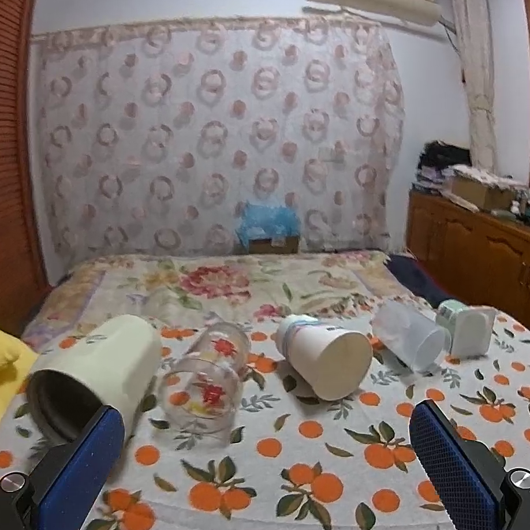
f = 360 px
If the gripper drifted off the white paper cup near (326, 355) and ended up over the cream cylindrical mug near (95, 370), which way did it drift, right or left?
Left
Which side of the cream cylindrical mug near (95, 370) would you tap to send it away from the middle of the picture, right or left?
Right
